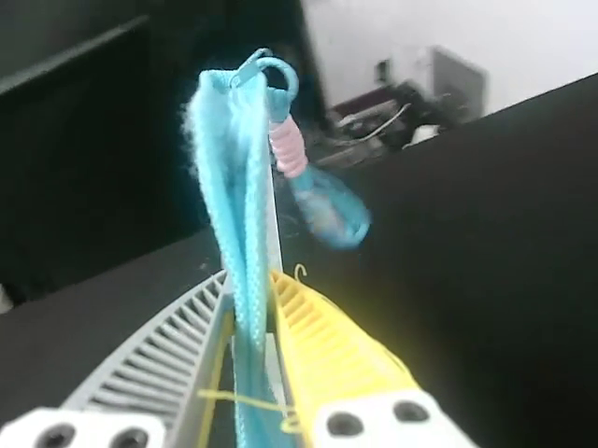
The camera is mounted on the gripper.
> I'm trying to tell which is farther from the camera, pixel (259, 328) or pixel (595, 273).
pixel (595, 273)
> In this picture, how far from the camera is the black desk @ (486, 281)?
about 0.376 m
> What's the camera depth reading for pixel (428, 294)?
about 0.390 m
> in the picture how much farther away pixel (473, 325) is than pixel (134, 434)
about 0.277 m
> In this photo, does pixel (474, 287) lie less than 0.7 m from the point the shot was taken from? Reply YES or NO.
YES
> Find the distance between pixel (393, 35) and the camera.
about 1.555 m
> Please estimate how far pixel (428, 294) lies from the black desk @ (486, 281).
about 0.051 m
